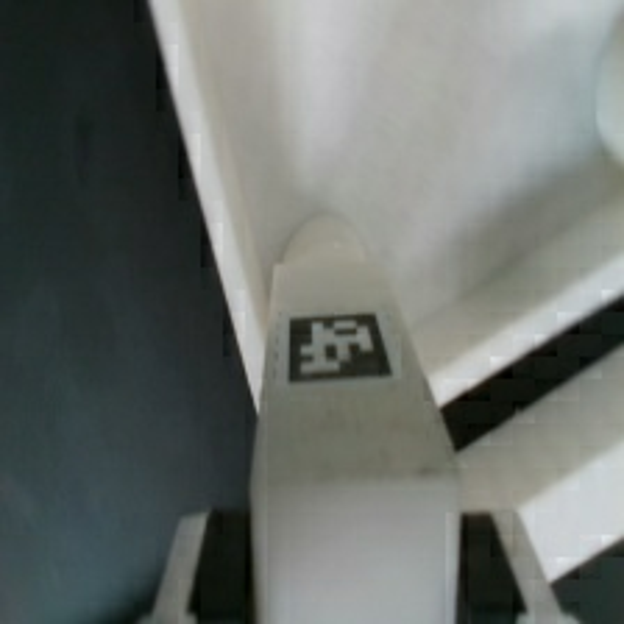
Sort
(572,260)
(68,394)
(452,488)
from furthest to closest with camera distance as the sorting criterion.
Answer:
(68,394) → (572,260) → (452,488)

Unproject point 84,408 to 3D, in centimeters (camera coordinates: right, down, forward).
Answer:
(-8.6, 2.1, 16.5)

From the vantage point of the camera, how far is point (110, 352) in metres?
0.161

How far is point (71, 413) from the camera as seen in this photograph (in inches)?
6.49

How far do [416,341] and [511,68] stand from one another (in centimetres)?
6.0

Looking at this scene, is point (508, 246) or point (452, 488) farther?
point (508, 246)

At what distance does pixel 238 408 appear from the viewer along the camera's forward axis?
16.6cm

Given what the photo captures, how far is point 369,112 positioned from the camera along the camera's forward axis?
149mm

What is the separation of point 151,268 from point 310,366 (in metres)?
0.095

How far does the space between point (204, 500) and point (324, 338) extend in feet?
0.336

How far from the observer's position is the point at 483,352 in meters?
0.135

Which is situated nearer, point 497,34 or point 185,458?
point 497,34

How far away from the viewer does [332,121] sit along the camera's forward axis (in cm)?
14.9

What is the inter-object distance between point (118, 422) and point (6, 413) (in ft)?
0.135

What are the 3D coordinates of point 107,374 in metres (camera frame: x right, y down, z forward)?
(-0.077, 0.014, 0.163)

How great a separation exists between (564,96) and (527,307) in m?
0.047

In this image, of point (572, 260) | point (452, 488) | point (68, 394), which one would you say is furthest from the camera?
point (68, 394)

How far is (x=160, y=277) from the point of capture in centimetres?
15.8

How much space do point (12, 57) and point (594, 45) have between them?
193 millimetres

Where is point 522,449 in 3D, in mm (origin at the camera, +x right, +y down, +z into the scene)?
(74, 29, 159)

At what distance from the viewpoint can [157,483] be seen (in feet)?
0.559

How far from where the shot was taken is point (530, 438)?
0.528ft

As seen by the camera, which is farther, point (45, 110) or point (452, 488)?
point (45, 110)
